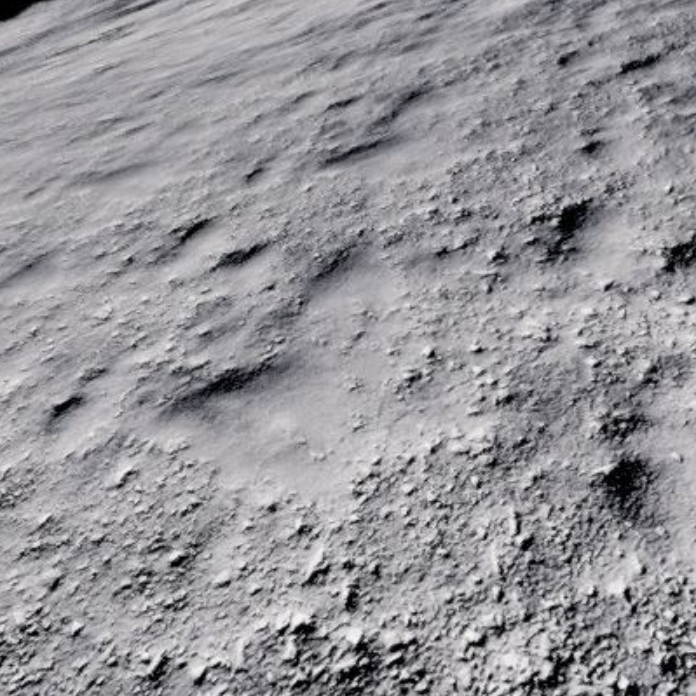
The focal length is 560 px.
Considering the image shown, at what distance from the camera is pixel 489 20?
33.2 ft

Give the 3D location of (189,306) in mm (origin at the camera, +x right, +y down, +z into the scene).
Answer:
(-1594, -431, 5407)

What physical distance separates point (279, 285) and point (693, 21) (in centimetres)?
728

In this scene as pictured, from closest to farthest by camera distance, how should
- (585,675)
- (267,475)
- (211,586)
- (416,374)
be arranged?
(585,675), (211,586), (267,475), (416,374)

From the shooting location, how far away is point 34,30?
23984mm

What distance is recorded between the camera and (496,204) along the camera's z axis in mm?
5702

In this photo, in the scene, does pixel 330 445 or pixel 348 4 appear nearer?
pixel 330 445

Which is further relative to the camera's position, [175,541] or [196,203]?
[196,203]

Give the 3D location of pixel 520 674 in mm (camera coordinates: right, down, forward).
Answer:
(749, 1435, 2732)

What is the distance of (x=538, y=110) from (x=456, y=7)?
5797 mm

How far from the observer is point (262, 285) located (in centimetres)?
545

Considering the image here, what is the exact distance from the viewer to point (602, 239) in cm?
499

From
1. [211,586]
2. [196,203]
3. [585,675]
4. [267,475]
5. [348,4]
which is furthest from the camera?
[348,4]

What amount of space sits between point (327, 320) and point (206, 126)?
20.0ft

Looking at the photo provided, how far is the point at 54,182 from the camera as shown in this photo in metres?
8.78

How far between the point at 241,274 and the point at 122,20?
66.6 ft

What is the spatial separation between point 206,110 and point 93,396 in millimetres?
7125

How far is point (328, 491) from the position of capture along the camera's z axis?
3604 mm

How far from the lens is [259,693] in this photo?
2824mm

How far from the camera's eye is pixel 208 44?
13.9 metres

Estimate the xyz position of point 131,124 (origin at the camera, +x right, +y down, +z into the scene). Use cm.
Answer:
(-424, -438, 1019)

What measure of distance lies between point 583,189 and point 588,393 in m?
2.67

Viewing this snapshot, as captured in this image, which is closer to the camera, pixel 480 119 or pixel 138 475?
pixel 138 475
